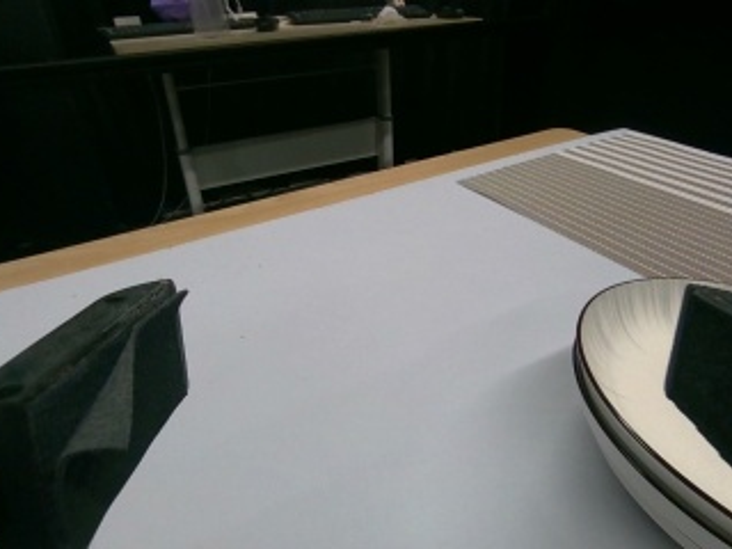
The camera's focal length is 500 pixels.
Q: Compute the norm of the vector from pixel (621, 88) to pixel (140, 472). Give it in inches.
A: 44.1
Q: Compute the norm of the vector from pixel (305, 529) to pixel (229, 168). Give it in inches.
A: 64.5
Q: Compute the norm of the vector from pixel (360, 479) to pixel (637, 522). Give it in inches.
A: 4.8
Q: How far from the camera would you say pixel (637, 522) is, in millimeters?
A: 208
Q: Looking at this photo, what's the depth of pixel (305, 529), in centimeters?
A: 21.4
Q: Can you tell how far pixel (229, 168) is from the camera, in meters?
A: 1.717
